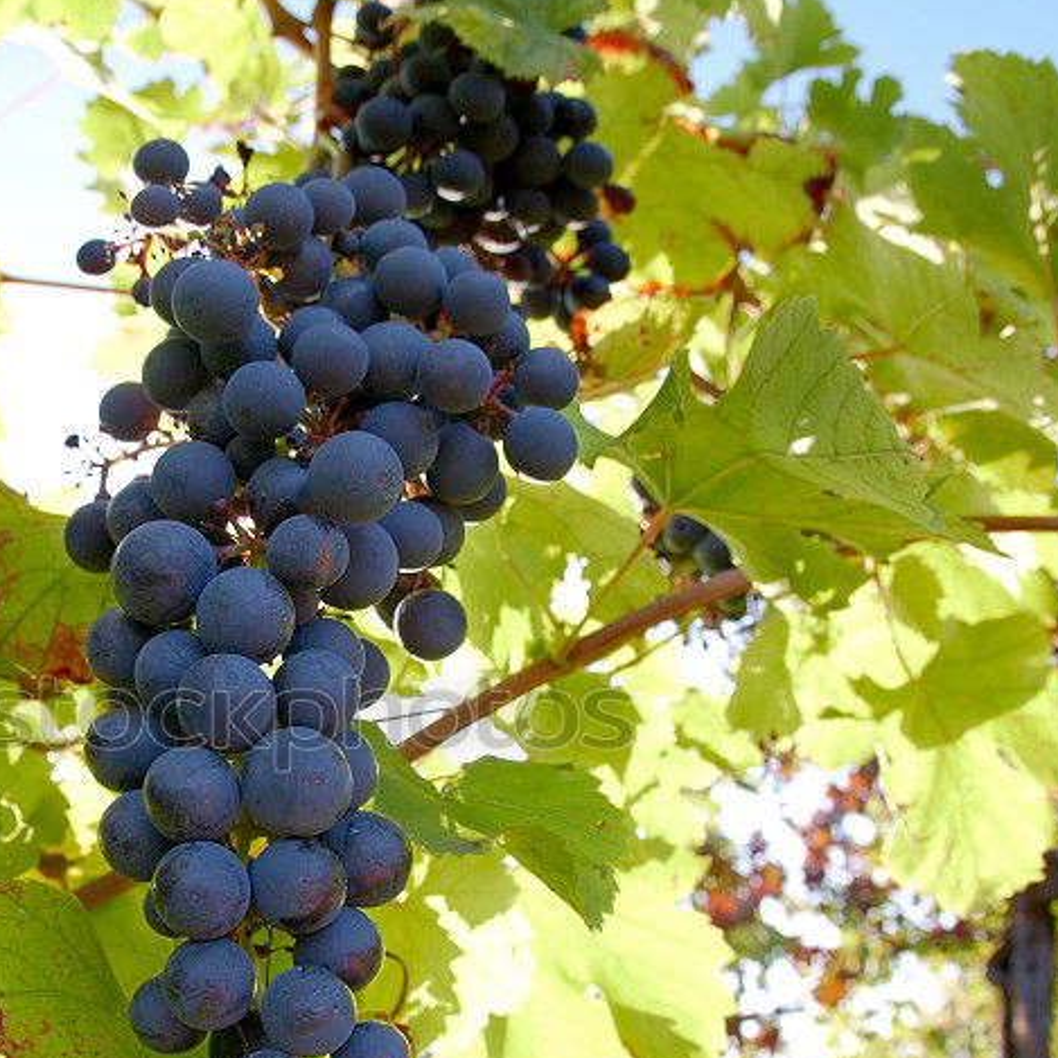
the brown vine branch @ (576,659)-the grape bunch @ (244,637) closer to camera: The grape bunch.
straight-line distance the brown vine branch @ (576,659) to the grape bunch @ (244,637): 142 mm.
